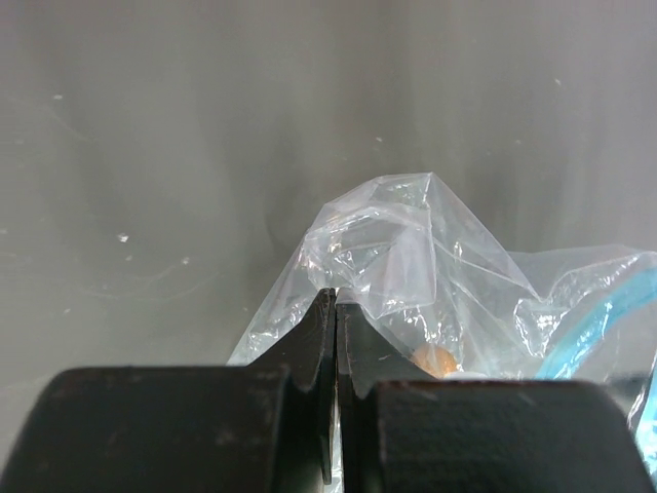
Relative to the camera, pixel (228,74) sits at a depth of 13cm.
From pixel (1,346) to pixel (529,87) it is 23cm.
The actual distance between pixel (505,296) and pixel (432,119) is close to 10cm.
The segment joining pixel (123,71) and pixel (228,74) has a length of 3cm.
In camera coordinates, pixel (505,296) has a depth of 21cm.
